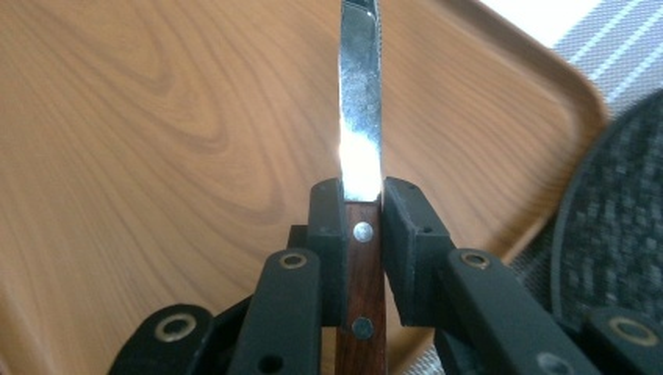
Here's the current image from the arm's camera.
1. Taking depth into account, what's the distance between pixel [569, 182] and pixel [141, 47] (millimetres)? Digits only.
217
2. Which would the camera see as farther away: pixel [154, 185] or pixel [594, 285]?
pixel [154, 185]
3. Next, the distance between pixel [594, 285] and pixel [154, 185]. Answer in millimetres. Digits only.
190
